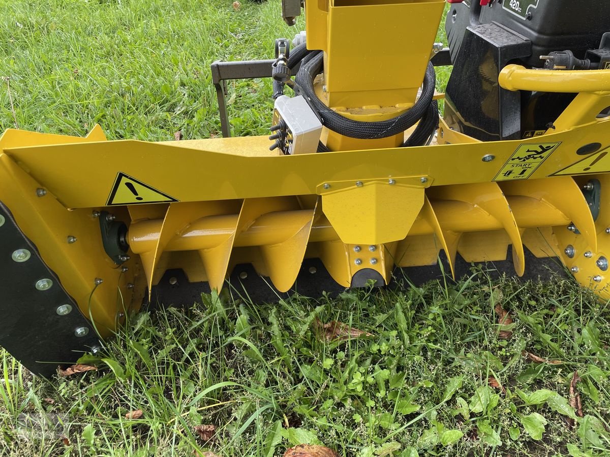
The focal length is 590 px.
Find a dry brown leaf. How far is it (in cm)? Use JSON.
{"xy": [339, 331], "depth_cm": 113.7}
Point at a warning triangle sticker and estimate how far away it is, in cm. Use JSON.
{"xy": [134, 192], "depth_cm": 93.0}
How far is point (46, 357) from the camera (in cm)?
101.1
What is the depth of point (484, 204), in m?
1.100
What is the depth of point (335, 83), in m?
0.925
